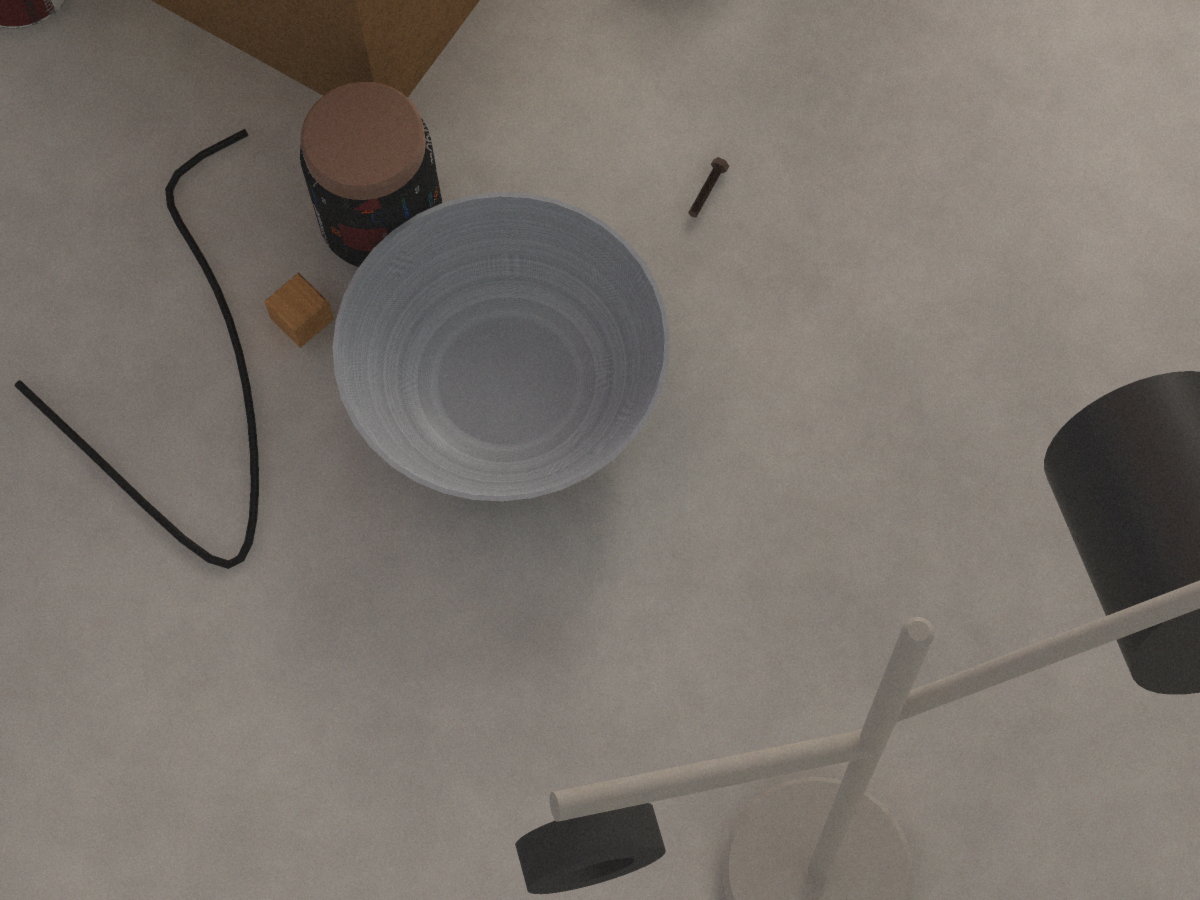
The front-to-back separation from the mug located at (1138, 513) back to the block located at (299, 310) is 1.4 ft.
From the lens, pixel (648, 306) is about 4.1 ft away.
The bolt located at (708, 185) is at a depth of 4.3 ft.
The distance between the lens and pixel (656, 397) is 4.0 ft.
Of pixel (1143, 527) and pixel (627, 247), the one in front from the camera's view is pixel (1143, 527).
